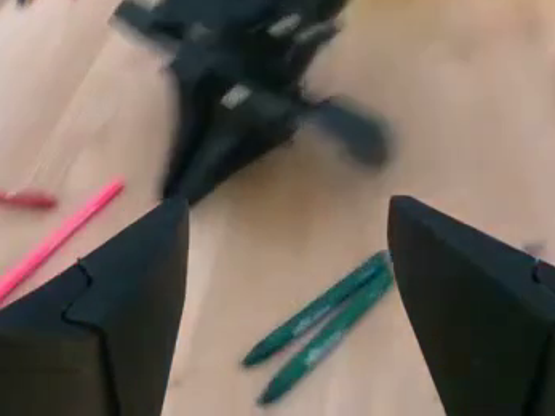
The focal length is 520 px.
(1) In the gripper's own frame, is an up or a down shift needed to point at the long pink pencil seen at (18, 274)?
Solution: Down
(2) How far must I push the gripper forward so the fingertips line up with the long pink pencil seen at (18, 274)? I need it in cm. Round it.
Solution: 14 cm
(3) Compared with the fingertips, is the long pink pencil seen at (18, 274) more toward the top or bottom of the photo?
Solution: Bottom
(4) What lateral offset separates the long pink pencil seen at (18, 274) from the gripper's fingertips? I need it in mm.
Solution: Left: 135 mm
